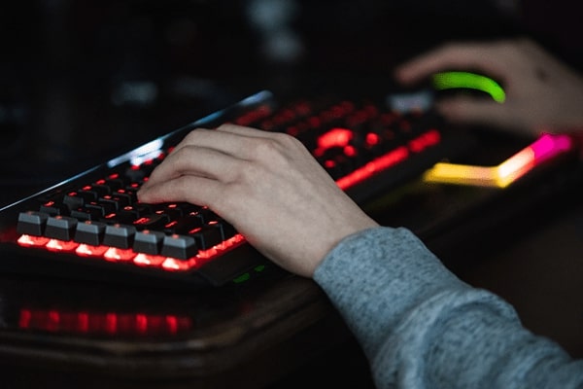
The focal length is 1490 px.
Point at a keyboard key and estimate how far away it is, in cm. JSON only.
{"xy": [179, 246], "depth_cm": 91.2}
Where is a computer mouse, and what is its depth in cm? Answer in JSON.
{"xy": [445, 88], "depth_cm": 139.6}
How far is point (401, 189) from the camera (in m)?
1.116
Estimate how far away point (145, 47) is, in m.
1.528
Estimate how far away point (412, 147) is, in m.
1.161
